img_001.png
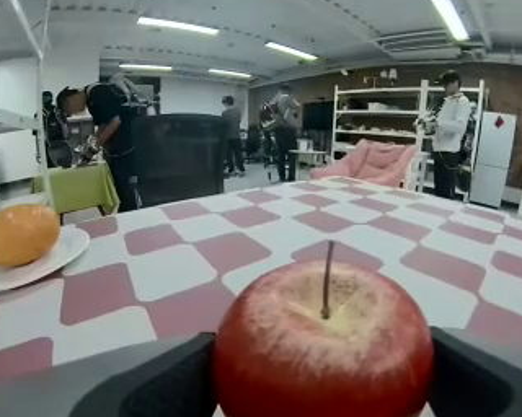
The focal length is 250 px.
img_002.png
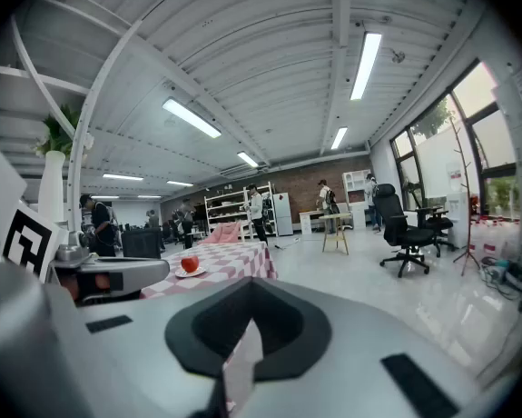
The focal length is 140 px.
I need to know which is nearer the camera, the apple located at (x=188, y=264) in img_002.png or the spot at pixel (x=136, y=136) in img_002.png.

the apple located at (x=188, y=264) in img_002.png

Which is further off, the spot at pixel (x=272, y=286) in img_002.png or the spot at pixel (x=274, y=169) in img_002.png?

the spot at pixel (x=274, y=169) in img_002.png

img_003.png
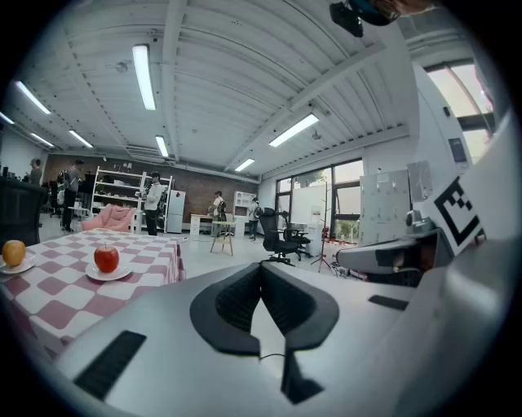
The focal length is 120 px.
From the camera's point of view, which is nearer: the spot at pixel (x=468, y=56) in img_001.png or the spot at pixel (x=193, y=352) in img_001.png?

the spot at pixel (x=193, y=352) in img_001.png

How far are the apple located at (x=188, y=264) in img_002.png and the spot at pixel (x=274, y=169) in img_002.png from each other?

195.2 inches

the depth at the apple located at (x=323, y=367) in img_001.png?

2.5 inches

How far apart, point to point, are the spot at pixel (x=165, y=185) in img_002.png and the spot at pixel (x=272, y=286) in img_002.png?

248.0 inches

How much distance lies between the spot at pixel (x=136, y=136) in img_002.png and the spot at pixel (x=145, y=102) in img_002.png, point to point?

39.5 inches

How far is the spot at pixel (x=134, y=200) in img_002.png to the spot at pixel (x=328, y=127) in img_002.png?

268.0 inches

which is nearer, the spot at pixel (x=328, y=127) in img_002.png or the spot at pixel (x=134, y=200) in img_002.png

the spot at pixel (x=328, y=127) in img_002.png

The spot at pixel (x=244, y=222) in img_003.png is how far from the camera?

202.9 inches

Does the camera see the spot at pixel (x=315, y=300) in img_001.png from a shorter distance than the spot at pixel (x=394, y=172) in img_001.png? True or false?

true

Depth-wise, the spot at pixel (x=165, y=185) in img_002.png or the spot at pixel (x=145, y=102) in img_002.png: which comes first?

the spot at pixel (x=145, y=102) in img_002.png

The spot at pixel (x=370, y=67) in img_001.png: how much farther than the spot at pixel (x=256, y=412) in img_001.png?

163.2 inches

